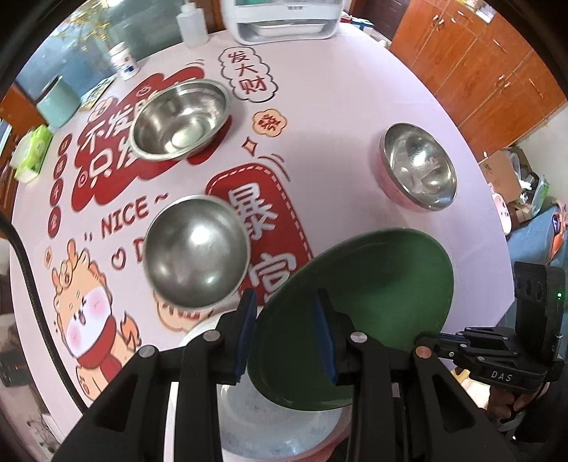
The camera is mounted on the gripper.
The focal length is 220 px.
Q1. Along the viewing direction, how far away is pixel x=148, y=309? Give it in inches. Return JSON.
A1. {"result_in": 9.0}

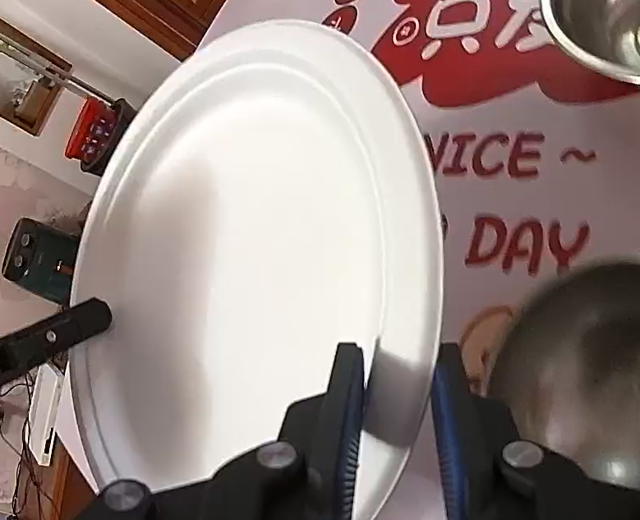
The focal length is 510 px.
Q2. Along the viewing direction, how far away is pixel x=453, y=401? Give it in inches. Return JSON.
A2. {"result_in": 3.6}

